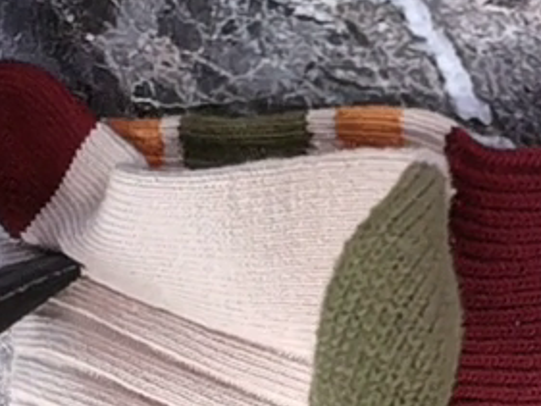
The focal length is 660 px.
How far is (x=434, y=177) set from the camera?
91 millimetres

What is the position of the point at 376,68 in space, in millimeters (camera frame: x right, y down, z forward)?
(22, -28, 133)

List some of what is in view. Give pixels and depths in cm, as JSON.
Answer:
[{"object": "socks", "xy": [235, 256], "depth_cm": 13.1}]

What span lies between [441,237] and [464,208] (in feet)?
0.12

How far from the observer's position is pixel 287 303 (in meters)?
0.13

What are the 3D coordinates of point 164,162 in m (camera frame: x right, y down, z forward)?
(-0.024, -0.009, 0.149)

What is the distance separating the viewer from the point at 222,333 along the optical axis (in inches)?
5.58

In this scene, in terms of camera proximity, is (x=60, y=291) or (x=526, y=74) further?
(x=60, y=291)

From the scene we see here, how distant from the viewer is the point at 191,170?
0.441 ft

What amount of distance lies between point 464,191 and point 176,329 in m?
0.07

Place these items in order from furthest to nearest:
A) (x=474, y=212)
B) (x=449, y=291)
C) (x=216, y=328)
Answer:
1. (x=216, y=328)
2. (x=474, y=212)
3. (x=449, y=291)

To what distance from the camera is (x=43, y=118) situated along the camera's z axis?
150mm

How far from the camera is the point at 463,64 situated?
0.13 meters

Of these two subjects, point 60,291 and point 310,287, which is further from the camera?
point 60,291

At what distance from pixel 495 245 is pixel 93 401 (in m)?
0.10

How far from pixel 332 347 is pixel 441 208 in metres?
0.03

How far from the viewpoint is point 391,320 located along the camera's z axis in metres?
0.08

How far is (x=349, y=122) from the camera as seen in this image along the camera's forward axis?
0.436ft
